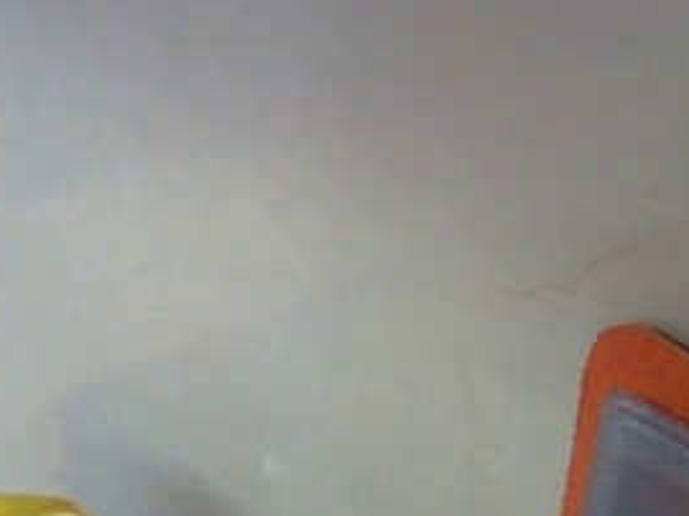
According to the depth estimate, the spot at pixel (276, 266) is 16 centimetres from the camera.
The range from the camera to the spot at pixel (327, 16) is 13 centimetres.
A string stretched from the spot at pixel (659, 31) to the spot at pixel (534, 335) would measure 4 centimetres.
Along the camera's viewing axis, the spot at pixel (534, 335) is 12 centimetres out.
